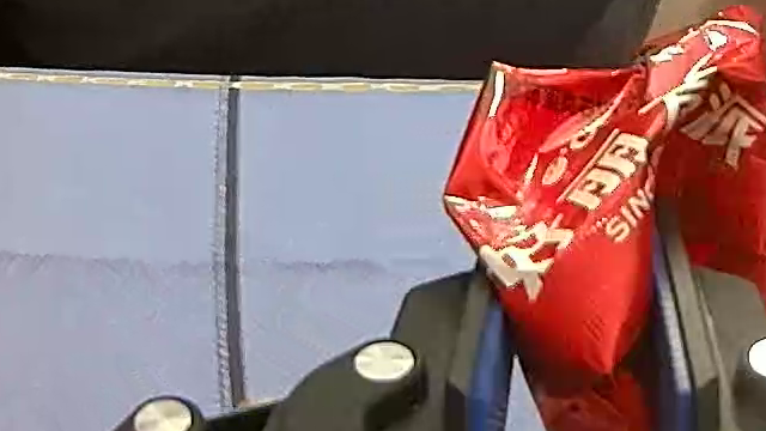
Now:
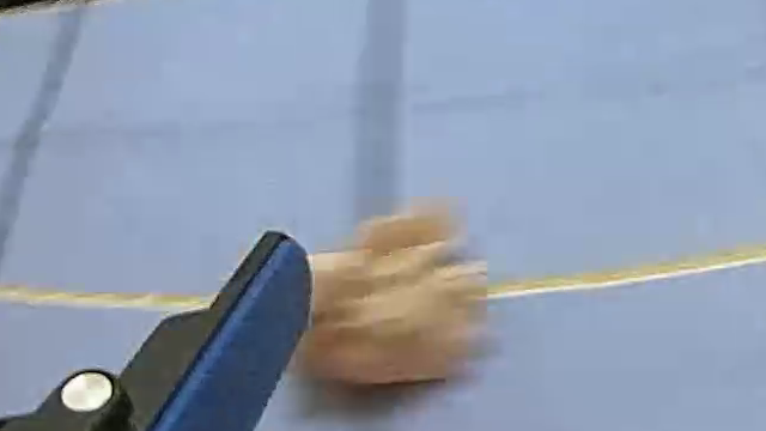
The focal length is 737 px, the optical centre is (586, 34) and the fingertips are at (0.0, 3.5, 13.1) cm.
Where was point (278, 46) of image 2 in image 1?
[114, 169]
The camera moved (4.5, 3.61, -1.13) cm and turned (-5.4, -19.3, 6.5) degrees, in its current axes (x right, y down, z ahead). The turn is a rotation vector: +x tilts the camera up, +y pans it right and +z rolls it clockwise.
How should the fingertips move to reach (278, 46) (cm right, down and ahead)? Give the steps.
In image 1: (114, 169)
Lens distortion: too large to triangulate
Depth by eye ≈ 28.7 cm
Right of the camera ≈ -12.8 cm
Down from the camera ≈ 0.5 cm
Offset = (right, down, depth) − fingertips = (-12.8, 0.5, 28.7) − (0.0, 3.5, 13.1) = (-12.8, -3.0, 15.6) cm
Between the fingers? no
